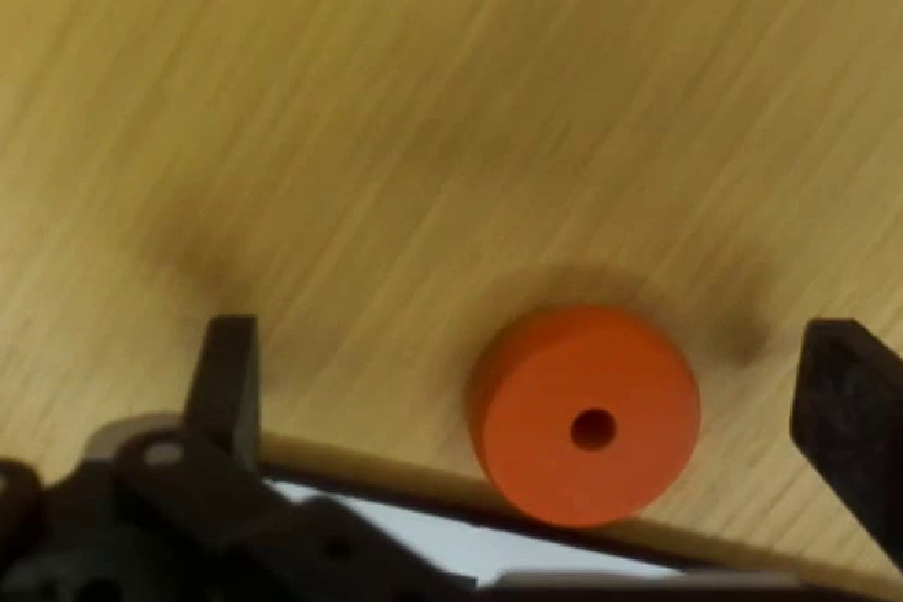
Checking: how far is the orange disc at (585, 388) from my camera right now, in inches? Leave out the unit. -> 6.2
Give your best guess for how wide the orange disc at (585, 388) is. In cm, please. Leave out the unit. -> 3.7
